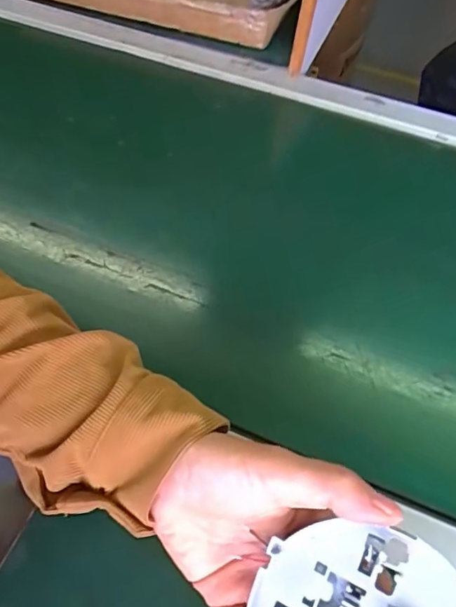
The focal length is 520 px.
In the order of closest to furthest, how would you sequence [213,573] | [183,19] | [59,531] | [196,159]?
[213,573] → [59,531] → [183,19] → [196,159]

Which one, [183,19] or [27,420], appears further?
[183,19]

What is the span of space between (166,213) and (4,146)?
0.304 m

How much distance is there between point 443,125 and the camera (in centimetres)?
57.9

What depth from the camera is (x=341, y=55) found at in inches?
55.28

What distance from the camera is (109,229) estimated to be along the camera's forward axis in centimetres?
103.7

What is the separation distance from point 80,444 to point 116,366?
0.164ft

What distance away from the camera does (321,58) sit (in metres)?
1.353

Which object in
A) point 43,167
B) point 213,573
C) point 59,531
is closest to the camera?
point 213,573

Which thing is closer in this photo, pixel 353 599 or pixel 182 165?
pixel 353 599

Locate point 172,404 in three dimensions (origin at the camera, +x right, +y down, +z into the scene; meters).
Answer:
(-0.032, 0.057, 0.291)

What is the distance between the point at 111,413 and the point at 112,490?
4.5 cm

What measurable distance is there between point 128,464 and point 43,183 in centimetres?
76.3

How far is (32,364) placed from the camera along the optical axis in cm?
30.0

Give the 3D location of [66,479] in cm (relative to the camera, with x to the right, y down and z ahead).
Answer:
(-9.4, 10.1, 29.7)

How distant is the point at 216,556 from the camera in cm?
29.0

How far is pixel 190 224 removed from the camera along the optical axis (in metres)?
0.986

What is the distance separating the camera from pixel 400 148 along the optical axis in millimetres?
847

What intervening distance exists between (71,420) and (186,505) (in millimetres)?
82

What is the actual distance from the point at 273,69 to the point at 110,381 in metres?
0.476

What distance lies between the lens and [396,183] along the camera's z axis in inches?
35.58

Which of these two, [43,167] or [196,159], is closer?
[196,159]

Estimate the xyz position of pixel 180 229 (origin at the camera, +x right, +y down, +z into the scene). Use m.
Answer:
(-0.093, -0.145, 1.003)
